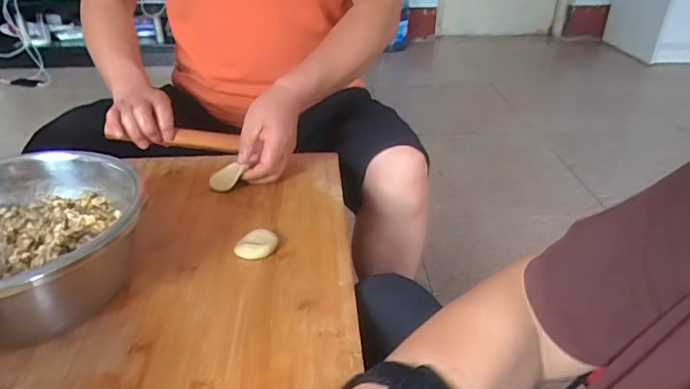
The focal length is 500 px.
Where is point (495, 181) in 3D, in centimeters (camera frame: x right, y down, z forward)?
(45.8, -3.9, 154.5)

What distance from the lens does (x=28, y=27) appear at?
2347mm

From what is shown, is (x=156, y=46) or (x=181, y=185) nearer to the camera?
(x=181, y=185)

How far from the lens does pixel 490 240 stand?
1325 millimetres

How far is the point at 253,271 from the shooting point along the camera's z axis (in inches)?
21.15

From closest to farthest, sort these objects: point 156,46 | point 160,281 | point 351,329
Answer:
1. point 351,329
2. point 160,281
3. point 156,46

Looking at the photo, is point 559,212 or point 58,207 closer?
point 58,207

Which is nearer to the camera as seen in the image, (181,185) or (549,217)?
(181,185)

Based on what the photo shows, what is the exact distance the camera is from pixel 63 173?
0.554 meters

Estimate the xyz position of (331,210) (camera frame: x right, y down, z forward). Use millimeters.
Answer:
(-18, 21, 645)

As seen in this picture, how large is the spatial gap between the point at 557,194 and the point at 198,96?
1.088 m

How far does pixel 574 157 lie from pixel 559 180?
0.694 ft

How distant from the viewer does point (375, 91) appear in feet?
7.400

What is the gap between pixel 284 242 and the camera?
0.578 meters

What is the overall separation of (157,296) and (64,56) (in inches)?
93.90

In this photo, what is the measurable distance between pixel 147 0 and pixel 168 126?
5.747 ft

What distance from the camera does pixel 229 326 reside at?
466 mm

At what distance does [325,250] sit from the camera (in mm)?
570

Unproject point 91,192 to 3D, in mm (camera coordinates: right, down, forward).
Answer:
(-291, -2, 567)

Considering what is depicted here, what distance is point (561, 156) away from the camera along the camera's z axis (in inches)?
68.31

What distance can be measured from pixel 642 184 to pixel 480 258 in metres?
0.691

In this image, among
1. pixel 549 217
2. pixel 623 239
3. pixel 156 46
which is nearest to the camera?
pixel 623 239

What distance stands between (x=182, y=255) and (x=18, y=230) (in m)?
0.172
